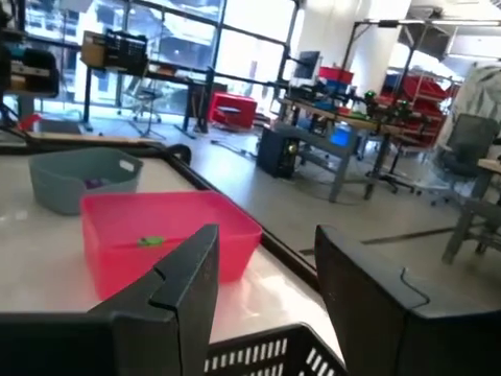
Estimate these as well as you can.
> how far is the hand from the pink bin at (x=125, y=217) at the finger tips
About 0.349 m
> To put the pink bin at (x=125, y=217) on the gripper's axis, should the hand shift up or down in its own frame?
Down
